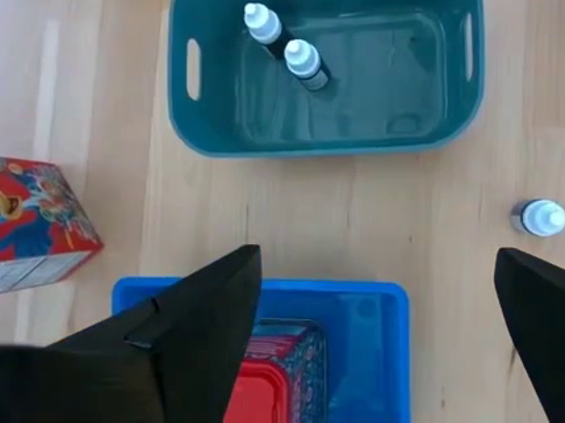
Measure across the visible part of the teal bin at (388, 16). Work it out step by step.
Physical size ≈ 15.6 cm
Opposite edges: (168, 61), (482, 48)
Size in pixels = √((482 − 168)² + (61 − 48)²) = 314 px
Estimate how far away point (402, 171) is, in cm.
25.3
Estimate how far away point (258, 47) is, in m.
0.270
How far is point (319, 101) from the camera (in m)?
0.263
